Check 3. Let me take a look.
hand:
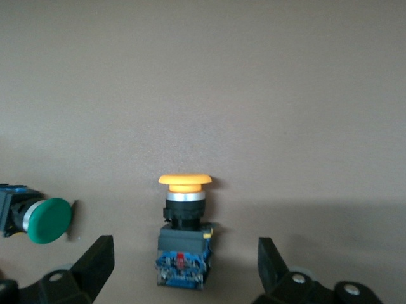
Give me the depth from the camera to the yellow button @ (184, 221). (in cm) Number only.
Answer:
17.1
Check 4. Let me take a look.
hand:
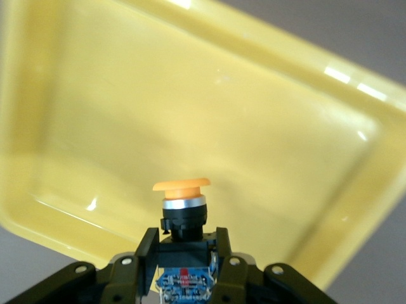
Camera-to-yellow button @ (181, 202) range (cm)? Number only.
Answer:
14.8
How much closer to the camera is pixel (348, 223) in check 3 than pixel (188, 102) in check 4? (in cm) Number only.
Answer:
3.9
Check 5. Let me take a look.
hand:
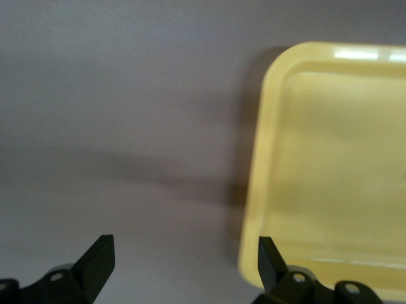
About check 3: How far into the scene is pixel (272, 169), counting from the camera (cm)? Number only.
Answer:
19.1
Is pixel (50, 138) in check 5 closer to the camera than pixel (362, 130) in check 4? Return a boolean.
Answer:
False
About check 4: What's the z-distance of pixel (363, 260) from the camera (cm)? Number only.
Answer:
24.5
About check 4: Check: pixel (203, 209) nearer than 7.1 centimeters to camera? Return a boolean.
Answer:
False
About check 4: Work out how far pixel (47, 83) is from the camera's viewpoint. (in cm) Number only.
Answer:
21.7
